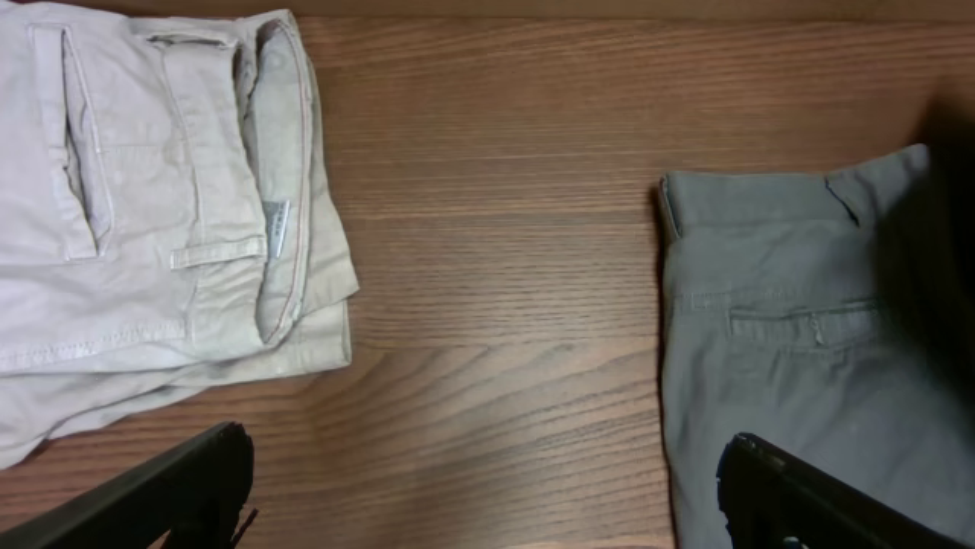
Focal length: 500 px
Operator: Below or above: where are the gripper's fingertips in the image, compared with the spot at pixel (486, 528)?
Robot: above
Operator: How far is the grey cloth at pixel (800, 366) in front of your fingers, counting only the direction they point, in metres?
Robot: 0.203 m
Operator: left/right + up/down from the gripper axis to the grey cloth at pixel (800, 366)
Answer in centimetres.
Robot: 21.2 cm right; 13.0 cm down
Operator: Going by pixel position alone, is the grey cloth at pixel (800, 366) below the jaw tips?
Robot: no
